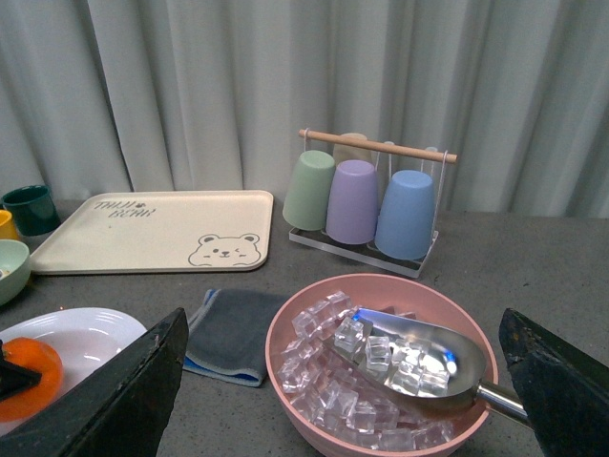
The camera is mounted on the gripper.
Estimate the distance between the camera and the surface at x=71, y=355. (in centimeters) Roughly is fine.

44 centimeters or so.

Estimate the distance between the camera and the surface at x=557, y=198. (in centimeters) Roughly is fine.

74 centimeters or so.

Estimate the distance between the camera and the surface at x=208, y=52. (in centimeters) Roughly is fine.

65 centimeters or so.

Estimate the distance between the camera and the surface at x=64, y=229. (in centimeters) Roughly is fine.

69 centimeters or so.

